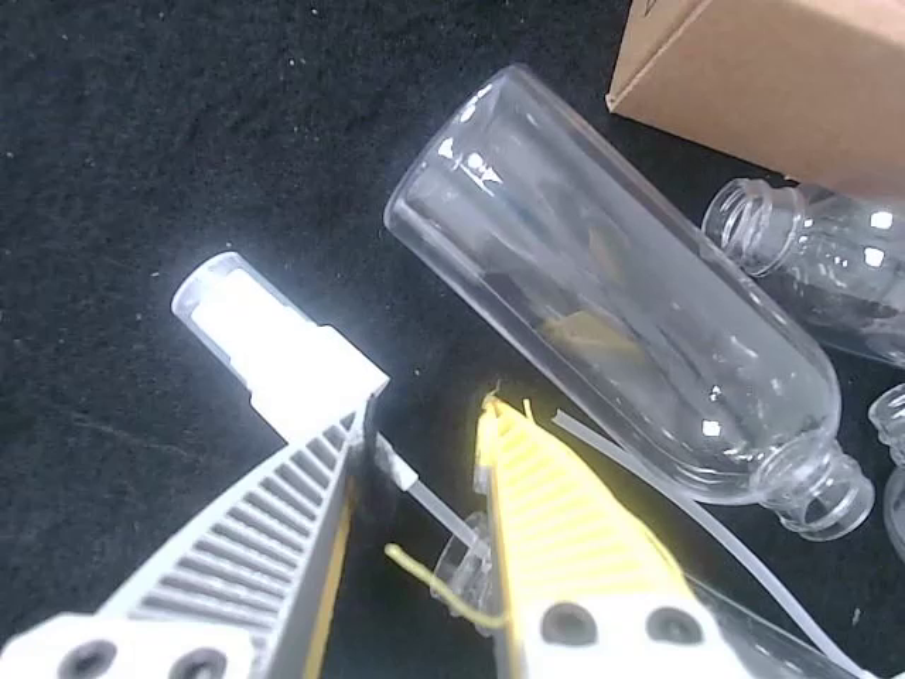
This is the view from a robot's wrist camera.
[request] Viewed in portrait after a clockwise quarter-turn, does the thin white tube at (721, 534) lie toward the bottom or top?
[reply] Bottom
[request] If the arm must stay on the far side of the bottle at (519, 205) from the thin white tube, which side of the bottle at (519, 205) should it be on, right or left?
[reply] Left
[request] The cardboard box at (789, 85) should sit in the middle of the final image. Adding canvas is not allowed, only trimming: which side, left or right?
[reply] Left
